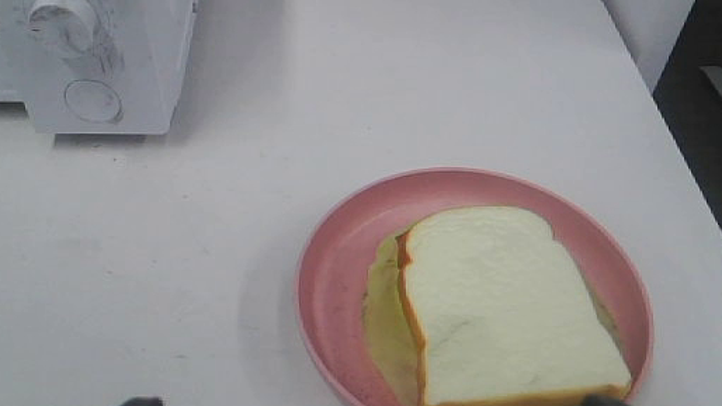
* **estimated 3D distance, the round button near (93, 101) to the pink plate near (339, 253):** 8 inches
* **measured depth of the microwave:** 17 inches
